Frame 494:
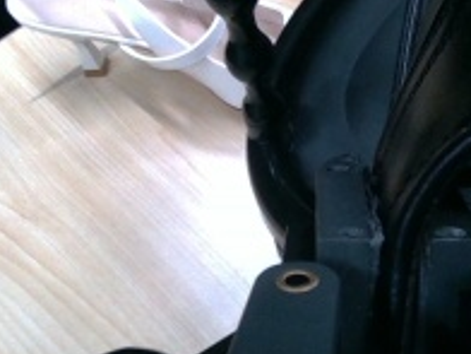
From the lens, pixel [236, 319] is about 28 centimetres away.
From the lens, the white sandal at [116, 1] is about 32 centimetres away.
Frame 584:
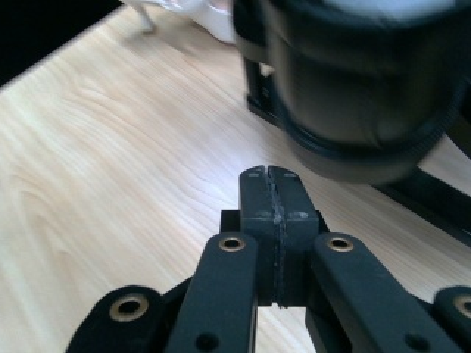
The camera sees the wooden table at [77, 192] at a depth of 30 centimetres.
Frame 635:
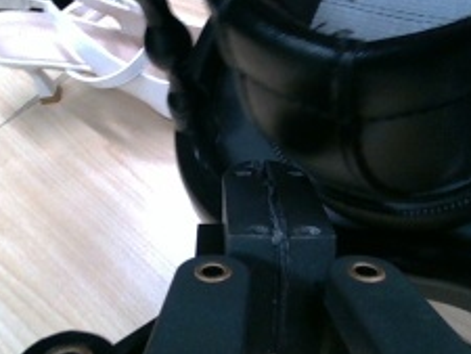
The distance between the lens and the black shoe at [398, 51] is 7 centimetres.
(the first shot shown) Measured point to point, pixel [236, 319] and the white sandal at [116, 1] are 20 centimetres apart.
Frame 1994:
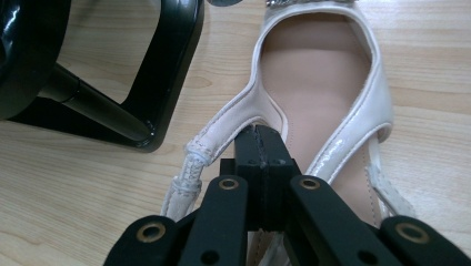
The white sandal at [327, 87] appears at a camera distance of 17 centimetres.
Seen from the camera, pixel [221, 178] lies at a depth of 8 centimetres.
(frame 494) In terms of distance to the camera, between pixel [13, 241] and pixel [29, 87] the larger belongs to pixel [29, 87].
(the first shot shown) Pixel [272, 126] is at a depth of 19 centimetres.
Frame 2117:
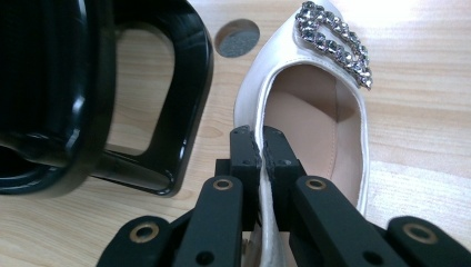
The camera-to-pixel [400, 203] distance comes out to 16 centimetres.
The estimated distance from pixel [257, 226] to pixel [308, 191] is 3 centimetres.
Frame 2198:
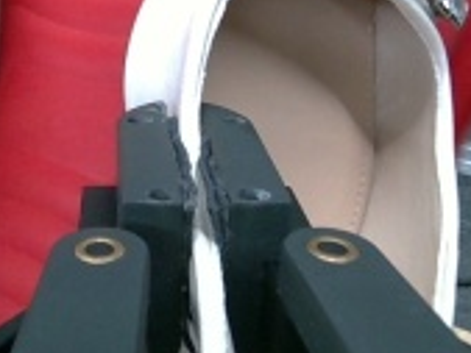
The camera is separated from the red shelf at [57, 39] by 23 centimetres.
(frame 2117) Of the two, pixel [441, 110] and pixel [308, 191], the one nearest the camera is pixel [308, 191].
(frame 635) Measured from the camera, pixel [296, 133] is 9 centimetres away.
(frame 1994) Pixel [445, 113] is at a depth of 14 centimetres.
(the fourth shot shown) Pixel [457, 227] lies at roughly 12 centimetres from the camera.
